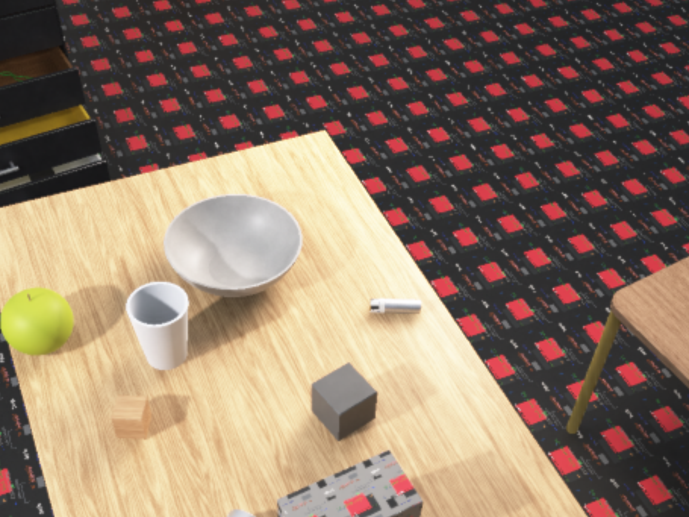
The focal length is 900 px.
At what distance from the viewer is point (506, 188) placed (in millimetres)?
2743

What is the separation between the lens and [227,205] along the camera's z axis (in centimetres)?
122.8

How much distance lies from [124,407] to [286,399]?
0.185 m

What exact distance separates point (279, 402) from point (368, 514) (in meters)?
0.229

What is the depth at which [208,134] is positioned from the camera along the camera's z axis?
2878 millimetres

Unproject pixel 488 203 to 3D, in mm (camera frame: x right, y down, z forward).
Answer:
(432, -163, 2691)

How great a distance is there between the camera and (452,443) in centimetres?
101.7

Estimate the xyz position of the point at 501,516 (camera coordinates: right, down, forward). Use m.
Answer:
(0.171, 0.279, 0.952)

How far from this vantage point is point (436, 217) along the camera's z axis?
2641mm

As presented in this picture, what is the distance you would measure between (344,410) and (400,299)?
8.55 inches

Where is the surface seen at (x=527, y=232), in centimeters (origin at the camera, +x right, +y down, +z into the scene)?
(53.5, -7.5, 260.8)

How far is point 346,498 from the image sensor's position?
87.4 centimetres

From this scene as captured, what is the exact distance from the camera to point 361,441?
101.5 cm

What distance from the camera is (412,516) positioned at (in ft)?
2.905

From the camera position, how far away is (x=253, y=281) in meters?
1.181
